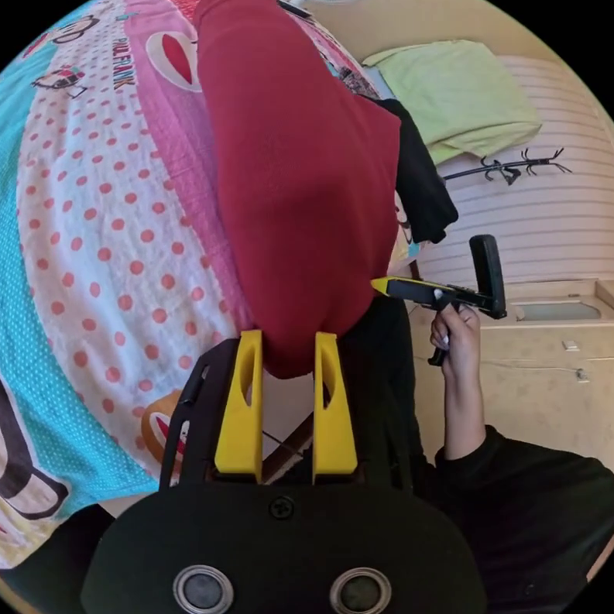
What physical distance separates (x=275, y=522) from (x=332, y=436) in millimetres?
36

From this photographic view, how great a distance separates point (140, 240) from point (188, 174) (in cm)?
6.3

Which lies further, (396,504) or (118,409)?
(118,409)

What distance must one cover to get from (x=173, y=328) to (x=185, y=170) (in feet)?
0.37

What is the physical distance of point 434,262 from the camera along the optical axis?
7.574 ft

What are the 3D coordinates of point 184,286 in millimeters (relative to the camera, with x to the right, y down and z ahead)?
(-71, -14, 117)

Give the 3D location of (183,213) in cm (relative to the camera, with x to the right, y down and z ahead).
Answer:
(-7.8, -6.3, 12.2)

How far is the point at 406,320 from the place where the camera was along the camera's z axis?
405 mm

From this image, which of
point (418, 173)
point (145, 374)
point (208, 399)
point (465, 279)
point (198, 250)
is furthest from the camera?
point (465, 279)

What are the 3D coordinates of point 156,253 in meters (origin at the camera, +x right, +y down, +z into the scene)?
(-0.086, -0.034, 0.107)

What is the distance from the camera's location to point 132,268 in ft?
0.32

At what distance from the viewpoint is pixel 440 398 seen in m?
0.84

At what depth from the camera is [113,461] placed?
0.250 feet

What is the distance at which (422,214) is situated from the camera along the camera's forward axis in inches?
19.77

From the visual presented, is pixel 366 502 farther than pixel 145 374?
No

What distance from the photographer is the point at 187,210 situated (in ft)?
0.41

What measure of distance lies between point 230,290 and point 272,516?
125 mm

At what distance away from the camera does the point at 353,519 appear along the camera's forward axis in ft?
0.12

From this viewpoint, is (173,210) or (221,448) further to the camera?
(173,210)

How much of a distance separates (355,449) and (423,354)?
1.42 meters

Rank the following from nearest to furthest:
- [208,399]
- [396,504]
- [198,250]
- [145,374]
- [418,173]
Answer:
[396,504]
[208,399]
[145,374]
[198,250]
[418,173]

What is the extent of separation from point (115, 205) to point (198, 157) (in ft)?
0.24

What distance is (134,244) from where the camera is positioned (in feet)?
0.33
